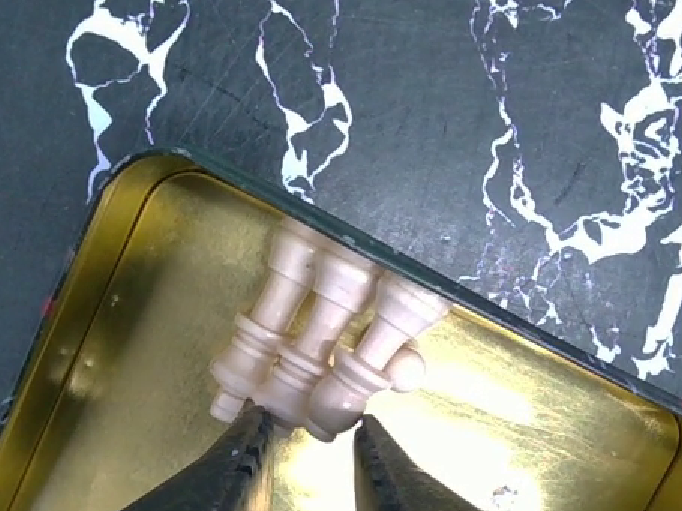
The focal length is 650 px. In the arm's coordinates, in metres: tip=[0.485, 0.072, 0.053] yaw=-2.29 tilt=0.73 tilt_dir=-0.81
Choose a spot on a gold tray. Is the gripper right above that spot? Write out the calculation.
Gold tray: pixel (559, 442)
Spot straight below the gripper: (310, 424)
Gap right in the picture ≈ 0.076 m
Gap up in the picture ≈ -0.015 m
Picture right, in the arm's axes = (cos(yaw), sin(yaw)) = (cos(-2.29), sin(-2.29)) = (-0.659, -0.752)
Picture up, in the arm's axes = (-sin(yaw), cos(yaw)) = (0.752, -0.659)
Move = gap right × picture right + gap up × picture up = 0.076 × (-0.659, -0.752) + (-0.015) × (0.752, -0.659) = (-0.061, -0.047) m
Target = tip + move = (0.485, 0.072) + (-0.061, -0.047) = (0.424, 0.025) m
Distance to move = √((-0.061)² + (-0.047)²) = 0.077 m
Lined up (within 0.02 m)? 0.077 ≥ 0.02, so no
